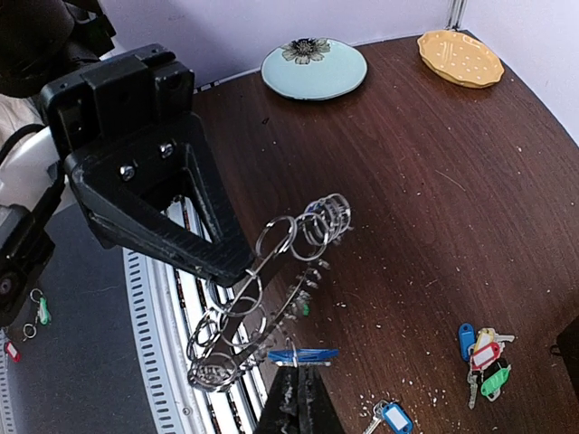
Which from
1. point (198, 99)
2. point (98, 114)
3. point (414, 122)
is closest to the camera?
point (98, 114)

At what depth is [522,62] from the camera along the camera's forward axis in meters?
0.497

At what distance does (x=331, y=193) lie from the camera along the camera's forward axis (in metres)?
0.429

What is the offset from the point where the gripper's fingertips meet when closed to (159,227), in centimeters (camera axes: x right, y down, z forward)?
(-5.4, -5.0, 2.0)

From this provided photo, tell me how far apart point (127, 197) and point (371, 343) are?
0.321 m

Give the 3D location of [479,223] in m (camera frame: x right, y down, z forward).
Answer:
(0.266, 0.013, 0.386)

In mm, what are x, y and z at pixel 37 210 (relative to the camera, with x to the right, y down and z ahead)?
(-112, -2, 103)

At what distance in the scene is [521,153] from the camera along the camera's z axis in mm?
430

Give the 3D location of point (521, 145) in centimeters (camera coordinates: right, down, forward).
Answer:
(40.9, -12.5, 43.7)

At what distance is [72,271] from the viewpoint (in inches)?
16.21

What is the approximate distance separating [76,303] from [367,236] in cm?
45.4

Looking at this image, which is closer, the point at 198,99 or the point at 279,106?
the point at 279,106

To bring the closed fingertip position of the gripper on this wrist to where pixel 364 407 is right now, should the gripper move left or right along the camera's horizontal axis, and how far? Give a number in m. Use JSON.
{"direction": "right", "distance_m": 0.081}

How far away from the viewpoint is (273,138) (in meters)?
0.485

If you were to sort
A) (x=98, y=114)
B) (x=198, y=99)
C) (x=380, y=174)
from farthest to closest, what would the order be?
(x=198, y=99) → (x=380, y=174) → (x=98, y=114)

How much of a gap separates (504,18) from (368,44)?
13.43 inches

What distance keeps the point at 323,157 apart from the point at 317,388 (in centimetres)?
40.7

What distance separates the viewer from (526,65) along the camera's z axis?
487 millimetres

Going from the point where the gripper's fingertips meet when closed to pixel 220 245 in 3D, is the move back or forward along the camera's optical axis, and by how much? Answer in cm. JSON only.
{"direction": "forward", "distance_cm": 2.8}

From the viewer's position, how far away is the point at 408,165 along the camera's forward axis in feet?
1.442

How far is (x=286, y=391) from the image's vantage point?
0.075 metres

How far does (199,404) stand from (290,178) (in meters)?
0.335

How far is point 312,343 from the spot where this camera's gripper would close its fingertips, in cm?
27.2

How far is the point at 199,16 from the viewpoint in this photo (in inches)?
19.18

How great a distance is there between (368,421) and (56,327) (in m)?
0.480

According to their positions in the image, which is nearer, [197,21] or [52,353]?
[52,353]
